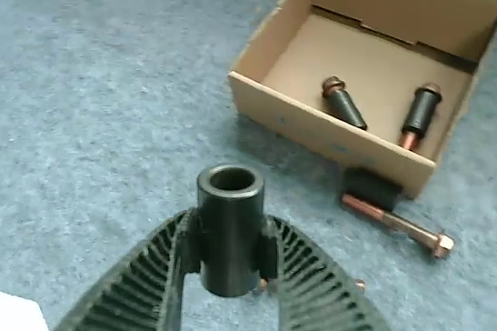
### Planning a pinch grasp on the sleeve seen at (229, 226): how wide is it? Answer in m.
0.023 meters

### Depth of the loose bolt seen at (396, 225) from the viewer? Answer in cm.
26.9 centimeters

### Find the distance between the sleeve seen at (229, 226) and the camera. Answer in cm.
10.6 centimeters

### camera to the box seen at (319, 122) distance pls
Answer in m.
0.272 meters

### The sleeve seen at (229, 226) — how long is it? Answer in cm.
3.8 centimeters

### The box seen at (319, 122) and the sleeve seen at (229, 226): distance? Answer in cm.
17.7 centimeters

